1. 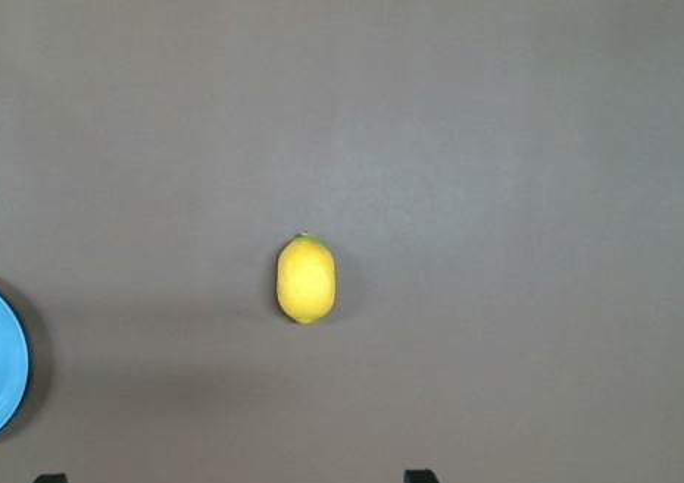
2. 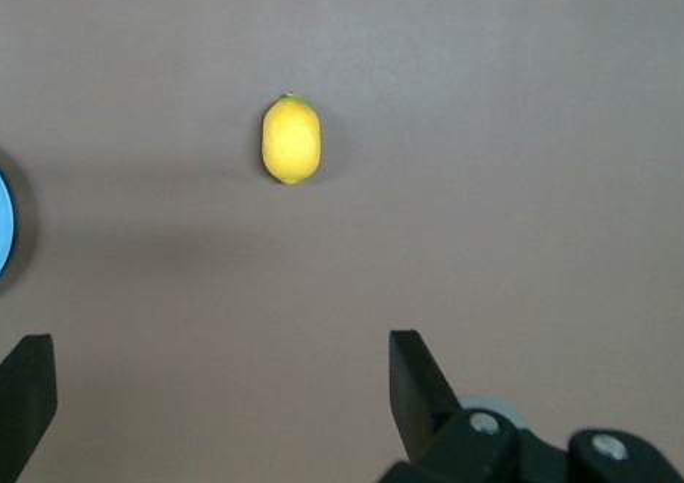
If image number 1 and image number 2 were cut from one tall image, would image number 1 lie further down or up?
up
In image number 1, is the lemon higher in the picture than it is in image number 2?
no
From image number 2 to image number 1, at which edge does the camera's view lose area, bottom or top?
bottom
